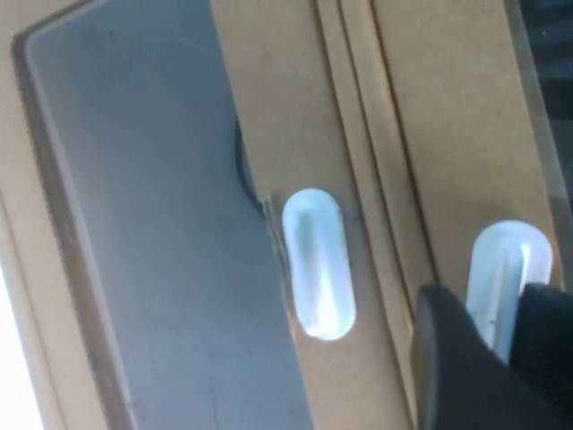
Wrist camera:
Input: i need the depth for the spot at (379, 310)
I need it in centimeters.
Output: 13.1
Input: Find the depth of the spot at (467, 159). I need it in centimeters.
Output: 11.8
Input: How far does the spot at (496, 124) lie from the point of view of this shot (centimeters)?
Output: 11.6
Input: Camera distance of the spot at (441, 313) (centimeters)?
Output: 9.9
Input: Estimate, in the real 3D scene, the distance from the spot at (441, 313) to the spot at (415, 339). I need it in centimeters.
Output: 2.3
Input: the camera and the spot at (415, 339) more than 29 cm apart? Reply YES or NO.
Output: NO
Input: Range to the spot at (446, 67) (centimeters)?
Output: 11.8
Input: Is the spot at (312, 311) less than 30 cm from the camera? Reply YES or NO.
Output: YES
